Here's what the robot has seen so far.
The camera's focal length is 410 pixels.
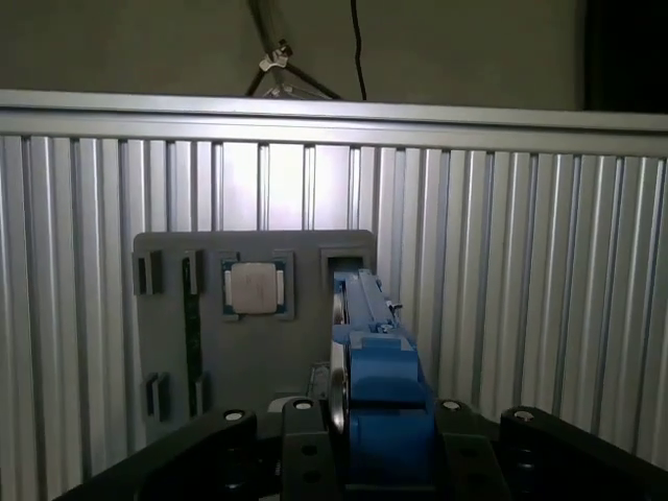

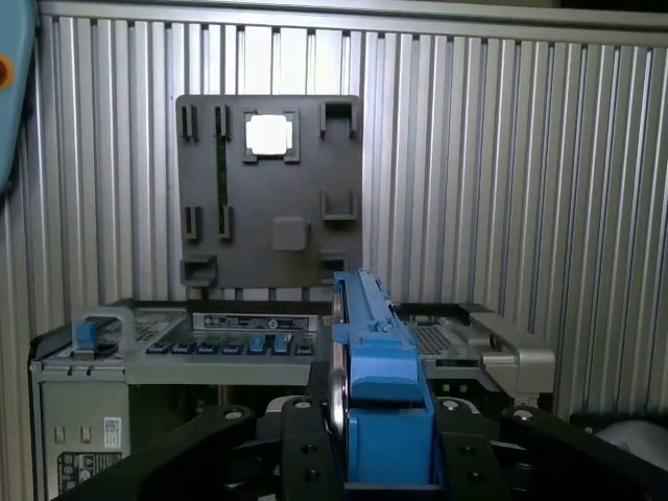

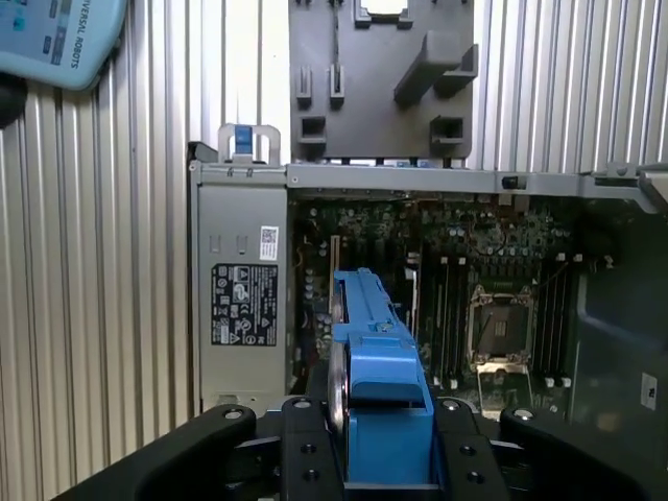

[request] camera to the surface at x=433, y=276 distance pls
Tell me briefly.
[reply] Roughly 46.3 centimetres.
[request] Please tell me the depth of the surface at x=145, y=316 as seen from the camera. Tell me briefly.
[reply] It's roughly 47.3 centimetres from the lens.
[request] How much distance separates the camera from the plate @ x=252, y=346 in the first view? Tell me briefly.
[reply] About 35.8 centimetres from the camera.
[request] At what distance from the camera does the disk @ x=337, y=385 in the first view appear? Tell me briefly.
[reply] Around 12.3 centimetres.
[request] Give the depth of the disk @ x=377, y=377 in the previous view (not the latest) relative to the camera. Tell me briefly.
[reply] 11.1 centimetres from the camera.
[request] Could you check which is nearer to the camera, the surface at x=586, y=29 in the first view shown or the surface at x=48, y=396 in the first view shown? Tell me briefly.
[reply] The nearer one is the surface at x=48, y=396 in the first view shown.
